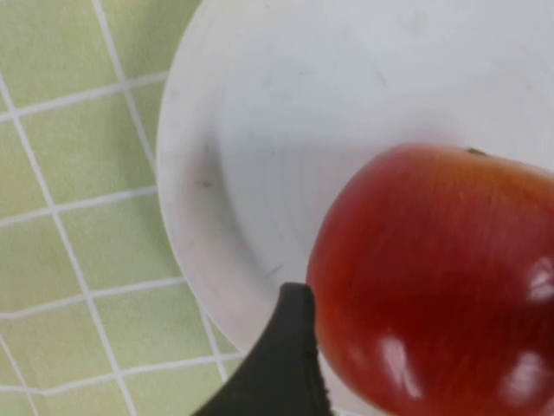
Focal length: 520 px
Point <38, 338> vs the plate @ <260, 130>: is the first one nearer the camera? Answer yes or no. no
In terms of depth, which comes first from the camera: point <225, 81> or point <43, 233>? point <225, 81>
Depth estimate for point <117, 386>, please. approx. 0.244 m
What is the depth value of point <156, 15>? approx. 0.186 m
I need the actual distance from point <156, 15> to point <117, 386>, not the on-screen one. approx. 0.163 m
Is the gap between the camera and point <29, 237> smaller than 0.4 m? Answer yes or no. yes
